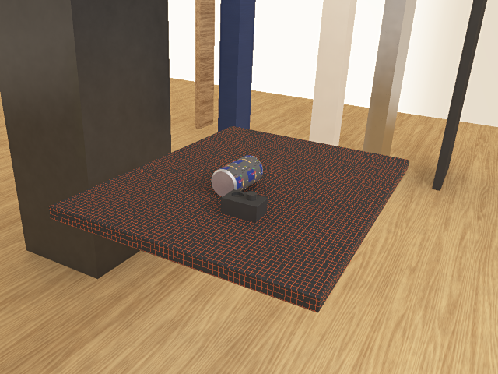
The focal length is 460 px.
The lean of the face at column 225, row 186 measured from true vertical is 0 deg.
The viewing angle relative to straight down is 67 deg.
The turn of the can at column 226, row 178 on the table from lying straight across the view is 59 deg.
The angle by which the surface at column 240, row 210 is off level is 90 deg.
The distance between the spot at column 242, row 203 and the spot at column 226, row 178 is 10 centimeters.
